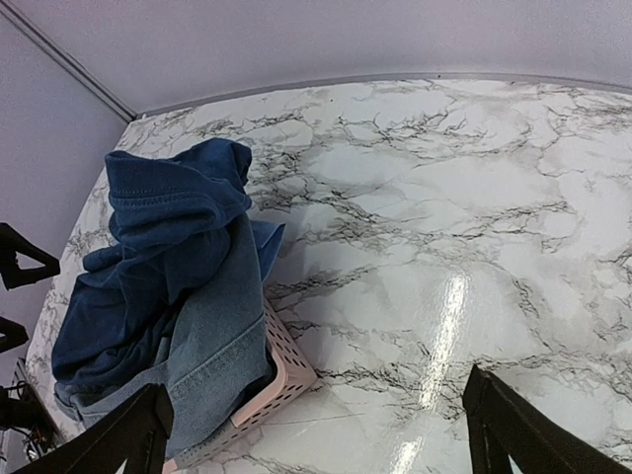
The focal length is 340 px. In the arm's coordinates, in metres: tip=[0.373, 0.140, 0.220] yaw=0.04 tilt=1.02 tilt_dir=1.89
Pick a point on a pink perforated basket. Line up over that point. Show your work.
Pink perforated basket: at (297, 377)
Where the gripper would land: (410, 401)
Gap right in the picture ≈ -0.085 m
Gap up in the picture ≈ 0.026 m
Picture right, in the arm's axes = (cos(yaw), sin(yaw)) = (cos(0.04), sin(0.04)) = (0.999, 0.040)
Picture up, in the arm's axes = (-sin(yaw), cos(yaw)) = (-0.040, 0.999)
Move = gap right × picture right + gap up × picture up = -0.085 × (0.999, 0.040) + 0.026 × (-0.040, 0.999) = (-0.086, 0.023) m
New position = tip + move = (0.373, 0.140) + (-0.086, 0.023) = (0.287, 0.163) m
Distance to move = √((-0.086)² + 0.023²) = 0.089 m
Lined up to begin with (within 0.02 m)? 0.089 ≥ 0.02, so no
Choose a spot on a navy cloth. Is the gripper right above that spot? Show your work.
Navy cloth: at (174, 204)
Where the gripper would land: (410, 401)
Gap right in the picture ≈ -0.067 m
Gap up in the picture ≈ 0.088 m
Picture right, in the arm's axes = (cos(yaw), sin(yaw)) = (cos(0.04), sin(0.04)) = (0.999, 0.040)
Picture up, in the arm's axes = (-sin(yaw), cos(yaw)) = (-0.040, 0.999)
Move = gap right × picture right + gap up × picture up = -0.067 × (0.999, 0.040) + 0.088 × (-0.040, 0.999) = (-0.070, 0.085) m
New position = tip + move = (0.373, 0.140) + (-0.070, 0.085) = (0.303, 0.225) m
Distance to move = √((-0.070)² + 0.085²) = 0.110 m
Lined up (within 0.02 m)? 0.110 ≥ 0.02, so no
